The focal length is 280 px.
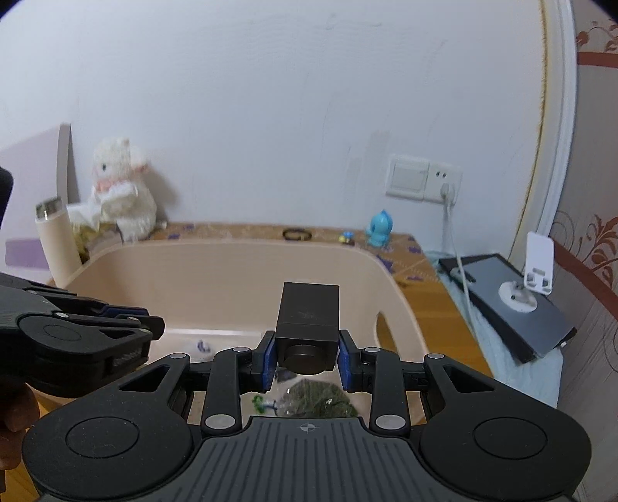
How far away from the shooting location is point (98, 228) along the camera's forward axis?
0.437m

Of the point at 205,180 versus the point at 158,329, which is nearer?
the point at 158,329

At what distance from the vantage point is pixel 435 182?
1.878 feet

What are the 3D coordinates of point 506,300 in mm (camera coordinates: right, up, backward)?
(406, -57, -482)

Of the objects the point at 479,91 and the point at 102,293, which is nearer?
the point at 102,293

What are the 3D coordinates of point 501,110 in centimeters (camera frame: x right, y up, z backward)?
(44.7, 36.9, -47.0)

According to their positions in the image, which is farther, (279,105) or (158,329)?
(279,105)

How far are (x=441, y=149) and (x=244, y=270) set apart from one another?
504 millimetres

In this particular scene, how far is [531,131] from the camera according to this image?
48.3cm

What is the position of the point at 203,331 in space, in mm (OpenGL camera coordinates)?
(-124, -72, -330)

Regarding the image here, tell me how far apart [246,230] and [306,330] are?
1.657 feet

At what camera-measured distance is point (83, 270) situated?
228 mm

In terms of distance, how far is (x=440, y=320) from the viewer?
0.379m

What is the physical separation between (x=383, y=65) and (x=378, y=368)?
1.927ft

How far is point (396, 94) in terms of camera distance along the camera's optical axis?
0.483 m

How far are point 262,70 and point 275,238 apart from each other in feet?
1.135

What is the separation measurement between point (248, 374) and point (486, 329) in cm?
51.3

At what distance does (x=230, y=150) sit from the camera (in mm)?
552

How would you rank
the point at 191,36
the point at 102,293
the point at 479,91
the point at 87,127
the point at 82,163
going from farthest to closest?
the point at 82,163 → the point at 87,127 → the point at 479,91 → the point at 191,36 → the point at 102,293

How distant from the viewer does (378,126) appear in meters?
0.521

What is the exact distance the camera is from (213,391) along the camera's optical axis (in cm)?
6.9

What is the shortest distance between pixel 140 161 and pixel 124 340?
0.496 metres

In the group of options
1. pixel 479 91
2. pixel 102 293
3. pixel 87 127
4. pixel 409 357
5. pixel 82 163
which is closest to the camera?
pixel 409 357
